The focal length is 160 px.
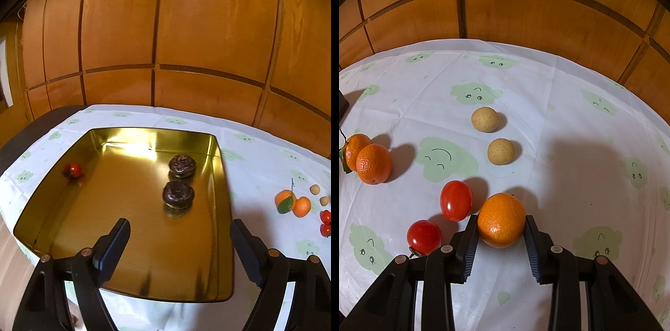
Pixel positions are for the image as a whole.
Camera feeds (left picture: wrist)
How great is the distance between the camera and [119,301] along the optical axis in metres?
0.122

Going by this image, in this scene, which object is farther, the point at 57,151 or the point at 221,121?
the point at 221,121

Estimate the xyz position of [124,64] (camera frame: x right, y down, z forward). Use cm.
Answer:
(-16.2, -38.6, 49.5)

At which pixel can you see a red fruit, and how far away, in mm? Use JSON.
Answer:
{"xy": [75, 170], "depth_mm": 258}

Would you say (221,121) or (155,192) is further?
(221,121)

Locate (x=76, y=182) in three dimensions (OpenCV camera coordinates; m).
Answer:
(-0.169, 0.028, 0.261)

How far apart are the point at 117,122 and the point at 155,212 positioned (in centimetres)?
33.2

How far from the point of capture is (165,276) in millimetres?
149

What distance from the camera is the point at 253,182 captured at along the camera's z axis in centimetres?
26.8

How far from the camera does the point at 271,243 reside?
0.171m

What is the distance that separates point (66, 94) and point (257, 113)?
0.906 m

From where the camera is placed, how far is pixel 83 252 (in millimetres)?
69

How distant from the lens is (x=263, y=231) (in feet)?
0.618

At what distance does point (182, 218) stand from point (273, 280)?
6.79 inches

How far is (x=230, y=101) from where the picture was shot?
45.7cm

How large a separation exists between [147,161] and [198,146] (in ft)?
0.349

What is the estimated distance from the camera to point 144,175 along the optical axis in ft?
0.905

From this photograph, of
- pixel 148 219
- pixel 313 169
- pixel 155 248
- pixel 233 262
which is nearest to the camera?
pixel 233 262
